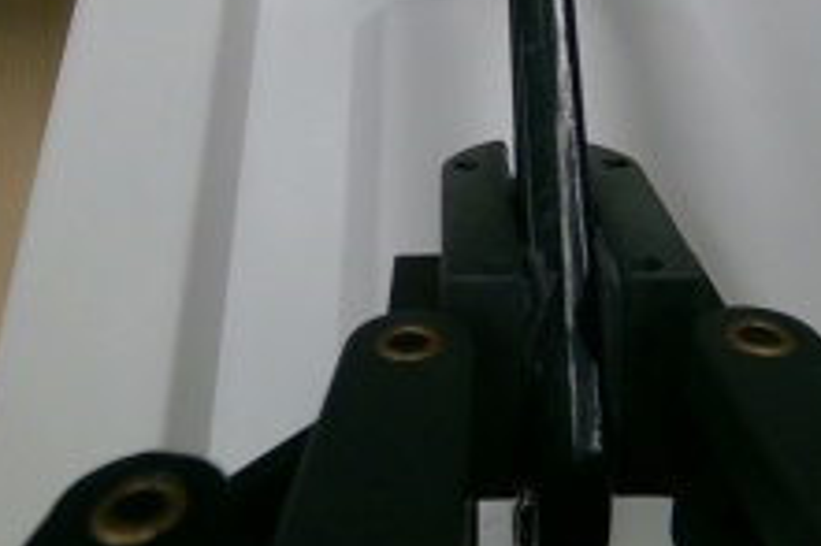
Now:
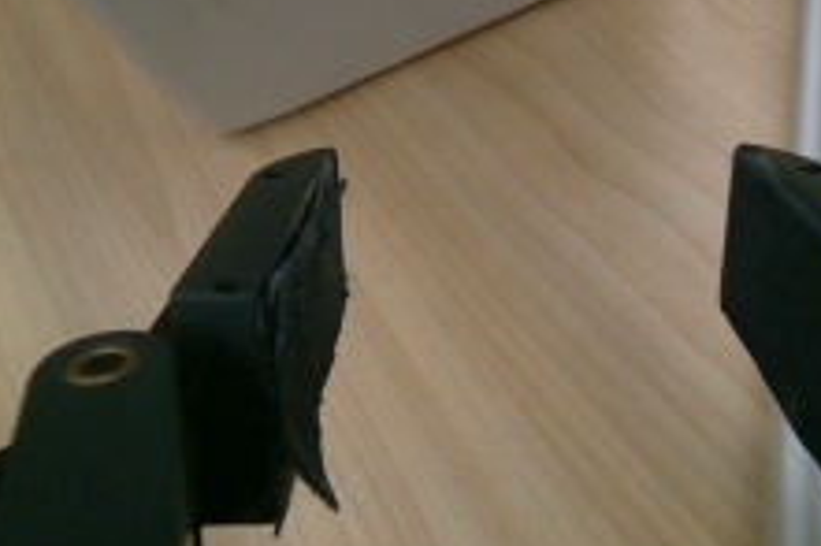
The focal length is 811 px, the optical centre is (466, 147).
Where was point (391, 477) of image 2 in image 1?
out of view
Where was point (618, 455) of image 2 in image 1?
out of view
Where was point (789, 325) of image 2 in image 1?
on the gripper
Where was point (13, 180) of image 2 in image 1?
out of view
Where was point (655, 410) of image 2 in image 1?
out of view
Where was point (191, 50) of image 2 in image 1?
out of view
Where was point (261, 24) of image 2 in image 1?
out of view
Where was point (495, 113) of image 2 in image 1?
out of view
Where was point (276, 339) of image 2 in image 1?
on the gripper
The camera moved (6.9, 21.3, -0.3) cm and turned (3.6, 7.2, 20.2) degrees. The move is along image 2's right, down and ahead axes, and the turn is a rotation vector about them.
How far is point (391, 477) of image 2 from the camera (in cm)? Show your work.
Same point in image 1: out of view, so can't triangulate
Depth ≈ 19.8 cm
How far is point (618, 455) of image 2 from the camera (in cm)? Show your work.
Same point in image 1: out of view, so can't triangulate
Depth ≈ 19.2 cm
